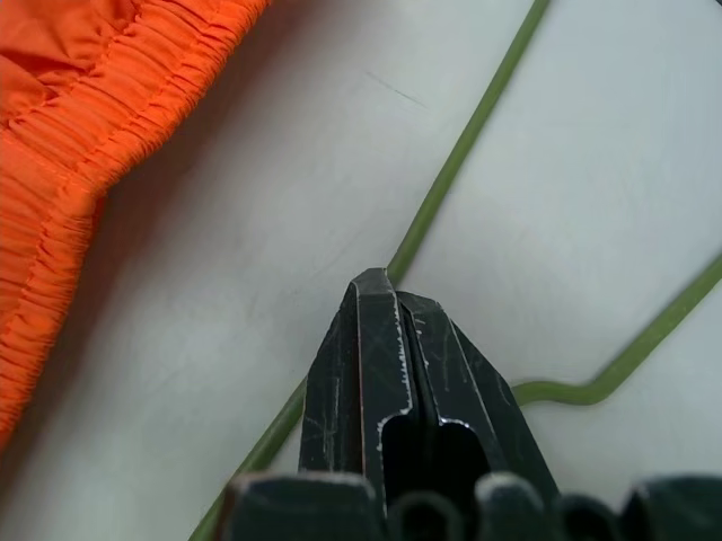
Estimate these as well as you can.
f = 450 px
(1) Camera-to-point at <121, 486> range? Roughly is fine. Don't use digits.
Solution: ten centimetres
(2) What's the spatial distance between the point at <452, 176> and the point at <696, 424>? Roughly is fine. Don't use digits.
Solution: eight centimetres
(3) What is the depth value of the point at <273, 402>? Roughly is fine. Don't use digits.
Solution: ten centimetres
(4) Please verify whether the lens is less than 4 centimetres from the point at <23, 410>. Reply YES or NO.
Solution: NO
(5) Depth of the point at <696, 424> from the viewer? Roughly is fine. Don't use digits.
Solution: ten centimetres
